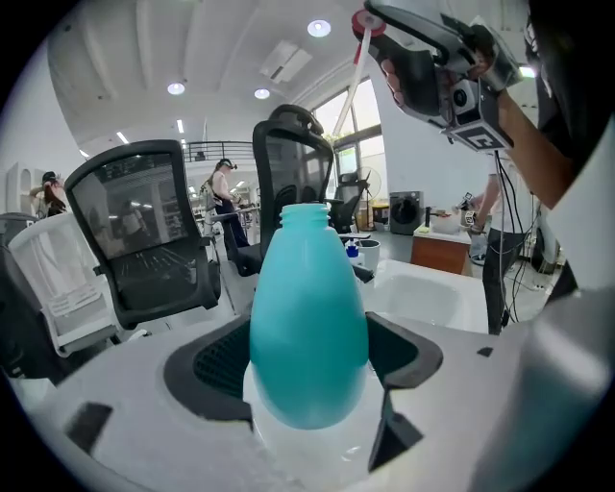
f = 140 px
For this photo, is the surface at (184, 255) or the bottle at (308, 327) closer to the camera? the bottle at (308, 327)
please estimate depth for the surface at (370, 129)
No need to be exact. roughly 3.2 m
If I drew a straight line from the surface at (304, 304) to the surface at (377, 162), how long would it be? No need to be exact. roughly 4.6 m
